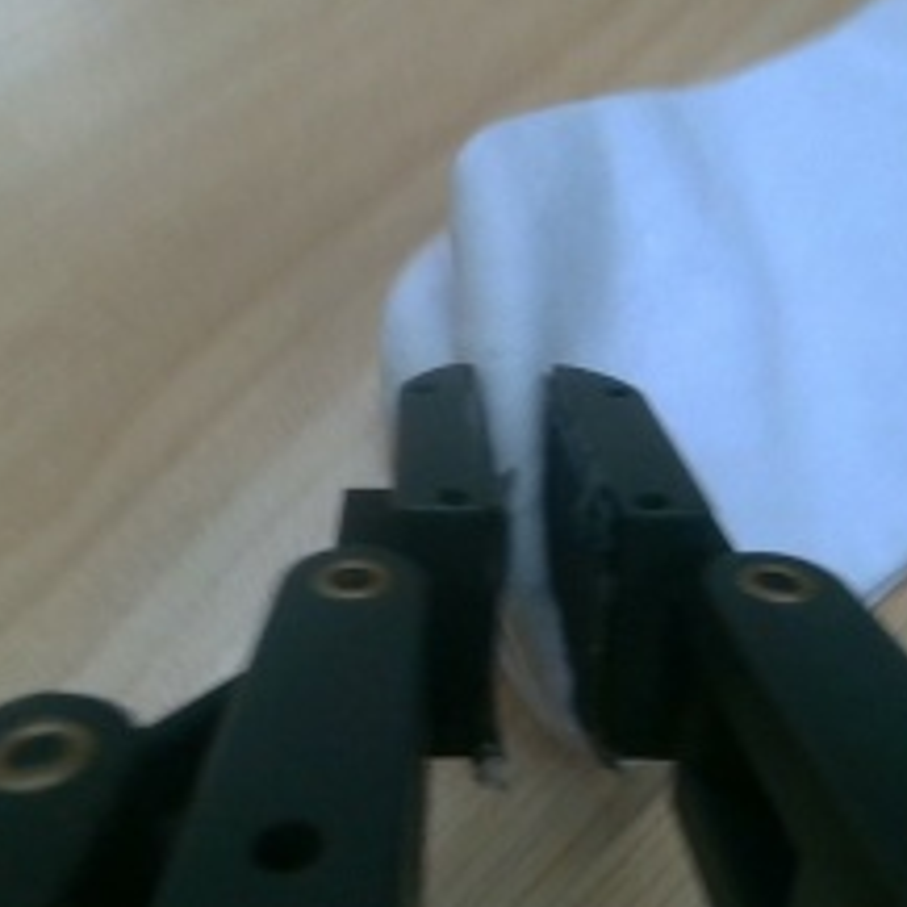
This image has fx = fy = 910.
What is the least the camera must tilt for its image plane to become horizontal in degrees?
23
